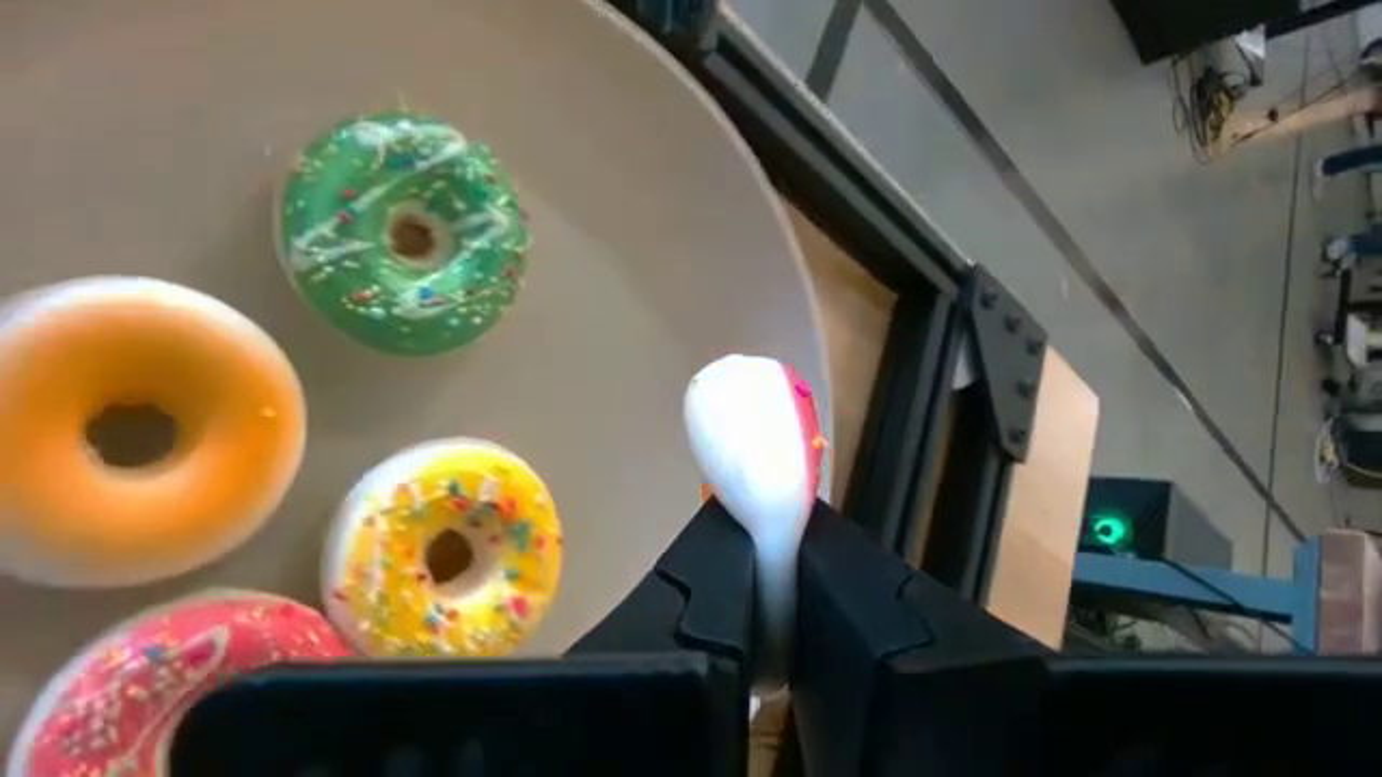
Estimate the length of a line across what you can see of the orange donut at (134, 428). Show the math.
Physical span ≈ 5.1 cm
Opposite edges: (152, 279), (152, 579)
Apparent span = 579 − 279 = 300 px
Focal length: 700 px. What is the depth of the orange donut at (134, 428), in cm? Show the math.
Distance from the camera = focal length × physical span ÷ apparent span = 700 × 5.1 ÷ 300 = 11.9 cm
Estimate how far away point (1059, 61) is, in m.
2.460
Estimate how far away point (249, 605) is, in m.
0.125
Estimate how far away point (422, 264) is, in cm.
15.4
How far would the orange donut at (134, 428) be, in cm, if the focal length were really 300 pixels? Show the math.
Distance from the camera = focal length × physical span ÷ apparent span = 300 × 5.1 ÷ 300 = 5.1 cm
